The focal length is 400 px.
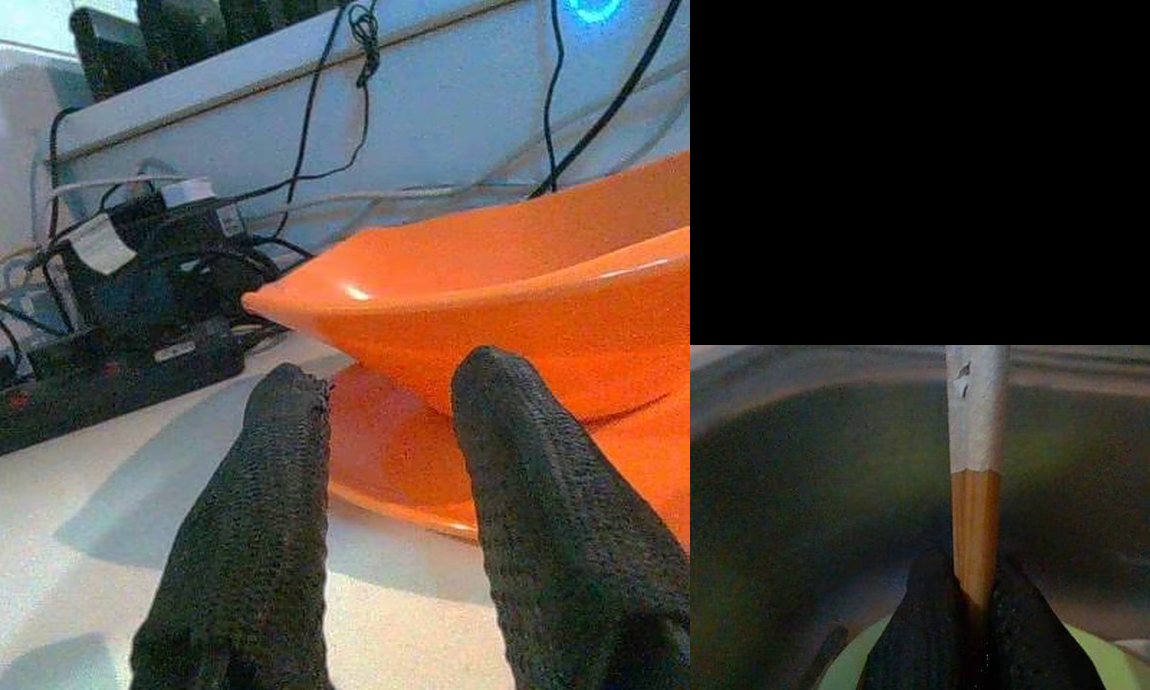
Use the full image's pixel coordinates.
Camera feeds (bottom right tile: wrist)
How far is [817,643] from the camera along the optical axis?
0.824ft

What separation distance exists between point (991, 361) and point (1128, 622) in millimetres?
264

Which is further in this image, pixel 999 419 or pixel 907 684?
pixel 999 419

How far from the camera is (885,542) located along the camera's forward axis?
0.275 m

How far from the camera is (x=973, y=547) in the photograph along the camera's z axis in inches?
3.06

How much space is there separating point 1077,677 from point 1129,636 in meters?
0.253

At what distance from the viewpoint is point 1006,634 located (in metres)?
0.067

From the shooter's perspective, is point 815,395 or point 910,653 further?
point 815,395

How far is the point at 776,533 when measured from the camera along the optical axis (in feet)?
0.728

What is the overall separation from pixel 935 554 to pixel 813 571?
0.604ft

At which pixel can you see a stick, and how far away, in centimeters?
(977, 425), 7.9 centimeters

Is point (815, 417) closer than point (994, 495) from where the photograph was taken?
No

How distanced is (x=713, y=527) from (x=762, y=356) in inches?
4.32

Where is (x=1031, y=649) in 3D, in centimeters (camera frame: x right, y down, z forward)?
(1.8, 2.2, 6.2)

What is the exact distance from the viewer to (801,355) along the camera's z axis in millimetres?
240

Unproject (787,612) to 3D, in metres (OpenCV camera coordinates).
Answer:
(-0.081, 0.059, 0.244)

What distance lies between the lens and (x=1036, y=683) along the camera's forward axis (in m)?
0.058

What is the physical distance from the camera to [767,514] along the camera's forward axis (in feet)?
0.691
